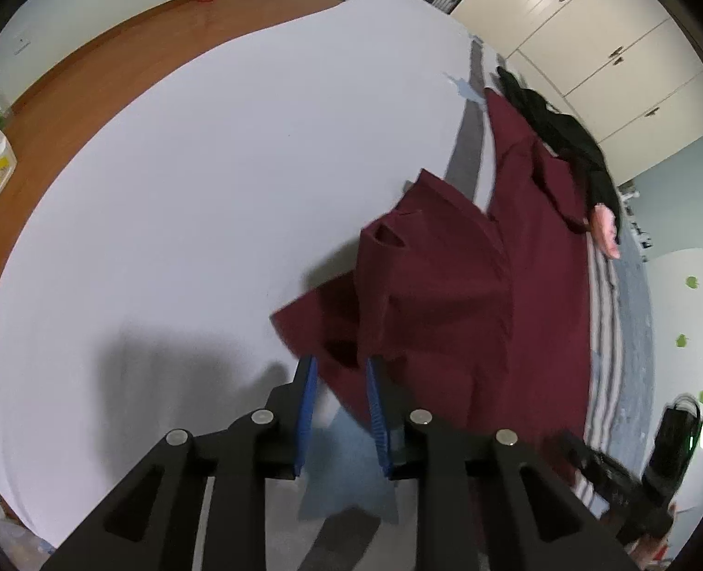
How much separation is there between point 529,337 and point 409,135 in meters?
0.20

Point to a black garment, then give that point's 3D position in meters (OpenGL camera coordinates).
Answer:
(562,128), at (0.508, 0.376, -0.465)

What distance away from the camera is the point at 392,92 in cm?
23.2

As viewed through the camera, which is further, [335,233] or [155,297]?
[335,233]

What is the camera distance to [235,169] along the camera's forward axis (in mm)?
147

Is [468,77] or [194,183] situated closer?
[194,183]

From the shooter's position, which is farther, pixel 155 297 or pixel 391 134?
pixel 391 134

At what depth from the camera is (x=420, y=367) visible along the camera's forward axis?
0.443ft

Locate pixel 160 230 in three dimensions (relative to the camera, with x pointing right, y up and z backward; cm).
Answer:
(-9.7, 2.8, -12.0)

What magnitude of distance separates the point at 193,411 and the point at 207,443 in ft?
0.19

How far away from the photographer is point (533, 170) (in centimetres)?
29.7

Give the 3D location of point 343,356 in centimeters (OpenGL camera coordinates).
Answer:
(-0.4, -3.6, -14.1)

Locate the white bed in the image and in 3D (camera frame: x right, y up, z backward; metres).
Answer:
(174, 207), at (-0.094, 0.042, -0.127)

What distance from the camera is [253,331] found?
12.7 centimetres

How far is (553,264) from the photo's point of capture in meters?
0.26

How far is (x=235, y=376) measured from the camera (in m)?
0.12

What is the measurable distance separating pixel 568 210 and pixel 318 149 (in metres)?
0.37

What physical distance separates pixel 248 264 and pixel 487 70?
0.64 m

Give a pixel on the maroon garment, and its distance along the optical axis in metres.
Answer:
(525, 318), 0.209 metres

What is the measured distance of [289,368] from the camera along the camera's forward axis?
12.9 cm
